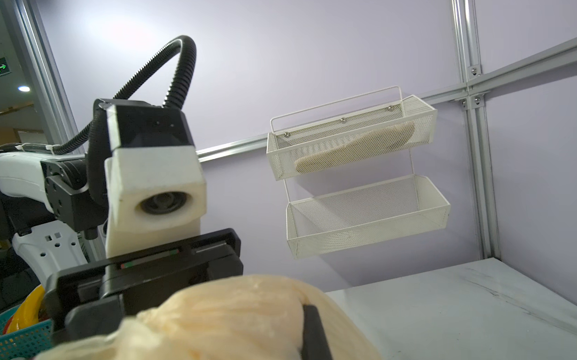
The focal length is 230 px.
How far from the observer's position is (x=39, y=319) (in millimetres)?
637

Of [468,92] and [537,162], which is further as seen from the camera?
[468,92]

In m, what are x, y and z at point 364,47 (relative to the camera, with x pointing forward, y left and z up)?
(0.559, -0.182, 0.297)

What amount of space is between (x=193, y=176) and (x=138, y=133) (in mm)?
26

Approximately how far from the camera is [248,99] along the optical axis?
600mm

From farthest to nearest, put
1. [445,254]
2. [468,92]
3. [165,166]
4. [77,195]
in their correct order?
[445,254]
[468,92]
[77,195]
[165,166]

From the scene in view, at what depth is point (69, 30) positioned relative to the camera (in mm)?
621

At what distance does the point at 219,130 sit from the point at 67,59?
42.4 cm

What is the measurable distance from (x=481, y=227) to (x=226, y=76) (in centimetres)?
73.9

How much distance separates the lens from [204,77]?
60.4 centimetres

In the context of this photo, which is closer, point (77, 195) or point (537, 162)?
point (77, 195)

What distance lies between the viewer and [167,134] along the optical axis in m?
0.104

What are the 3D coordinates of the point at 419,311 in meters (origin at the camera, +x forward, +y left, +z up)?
(0.452, -0.261, -0.247)

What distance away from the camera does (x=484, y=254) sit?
0.580 m

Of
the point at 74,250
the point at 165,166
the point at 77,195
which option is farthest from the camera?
the point at 74,250

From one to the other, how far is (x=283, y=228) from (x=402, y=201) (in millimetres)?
314

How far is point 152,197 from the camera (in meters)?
0.102

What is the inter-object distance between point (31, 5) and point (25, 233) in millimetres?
596

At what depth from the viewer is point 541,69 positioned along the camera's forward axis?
364 millimetres

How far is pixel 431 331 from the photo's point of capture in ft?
1.317

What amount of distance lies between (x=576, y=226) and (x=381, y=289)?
0.360m

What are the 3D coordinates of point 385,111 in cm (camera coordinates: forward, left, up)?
(55.4, -23.2, 15.5)

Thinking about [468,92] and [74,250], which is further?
[468,92]
